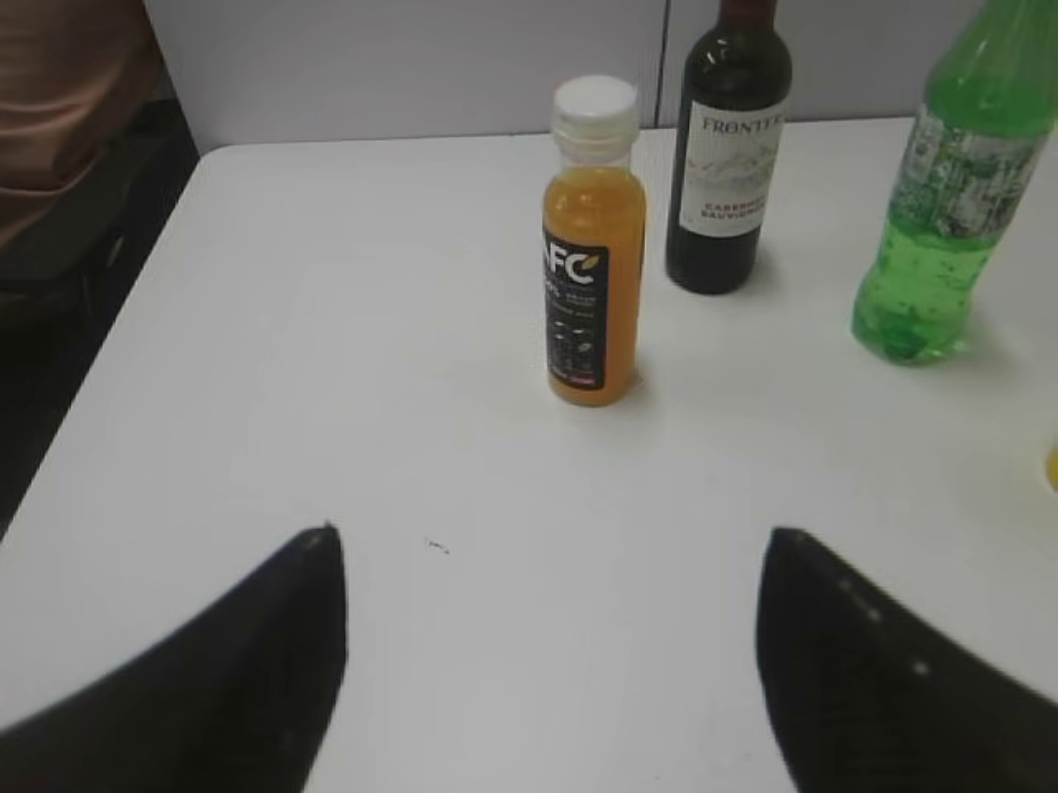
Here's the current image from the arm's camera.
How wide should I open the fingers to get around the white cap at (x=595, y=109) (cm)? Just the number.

3.7

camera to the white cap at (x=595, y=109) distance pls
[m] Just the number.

0.348

